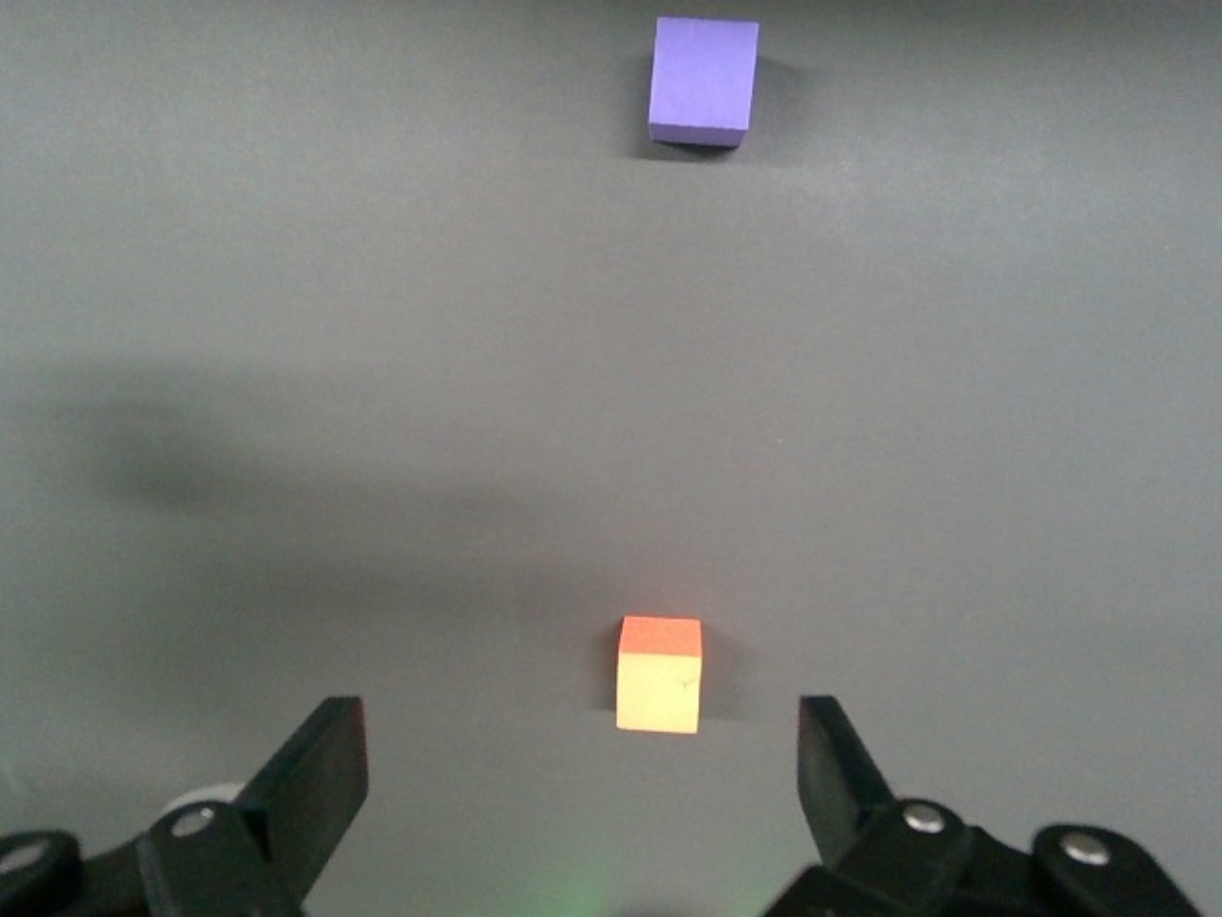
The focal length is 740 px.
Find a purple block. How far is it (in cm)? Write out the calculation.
Position in the image: (701, 86)
Opposite edges: (654, 77), (753, 85)
Apparent span = √((753 - 654)² + (85 - 77)²) = 99 px
Actual span ≈ 6.0 cm
Distance = focal length × actual span / apparent span = 740 × 6.0 / 99 = 44.8 cm
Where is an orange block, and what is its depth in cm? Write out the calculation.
Position in the image: (659, 648)
Opposite edges: (655, 730), (662, 617)
Apparent span = √((662 - 655)² + (730 - 617)²) = 113 px
Actual span ≈ 8.4 cm
Distance = focal length × actual span / apparent span = 740 × 8.4 / 113 = 55.0 cm
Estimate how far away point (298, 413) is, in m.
0.574
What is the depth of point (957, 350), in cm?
52.3
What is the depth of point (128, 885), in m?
0.101
